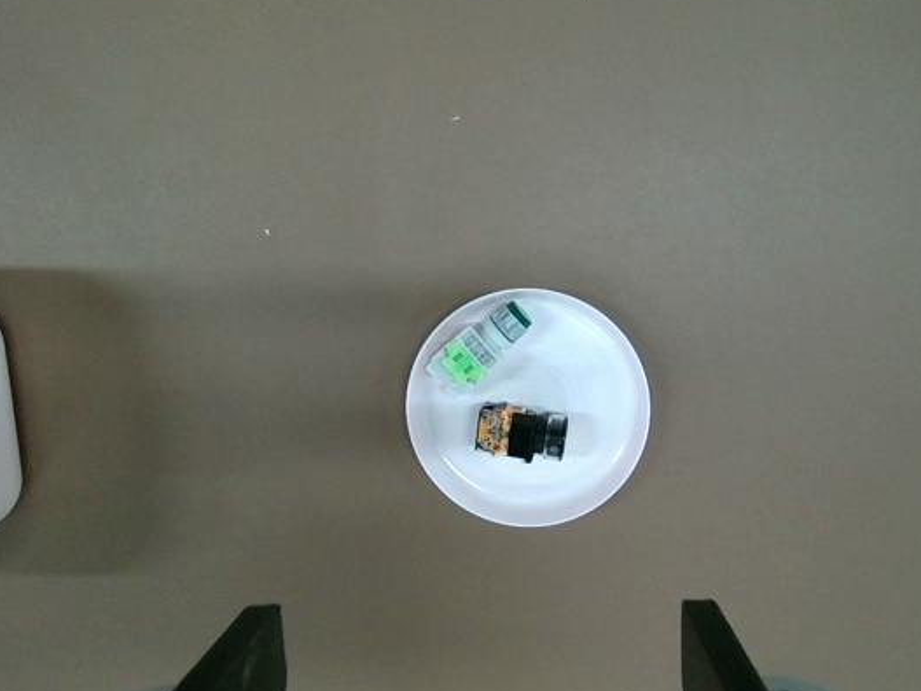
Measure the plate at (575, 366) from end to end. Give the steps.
Physical size ≈ 18.4 cm
Endpoints: (406, 407), (649, 407)
Size in pixels = 649 - 406 = 243 px
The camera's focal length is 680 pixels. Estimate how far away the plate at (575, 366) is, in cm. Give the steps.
Depth = focal length · physical size / size in pixels = 680 · 18.4 / 243 = 51.5 cm
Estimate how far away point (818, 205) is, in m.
0.491
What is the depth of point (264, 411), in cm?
54.0
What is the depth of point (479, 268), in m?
0.512
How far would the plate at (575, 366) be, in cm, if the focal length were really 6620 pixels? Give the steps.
Depth = focal length · physical size / size in pixels = 6620 · 18.4 / 243 = 501.3 cm
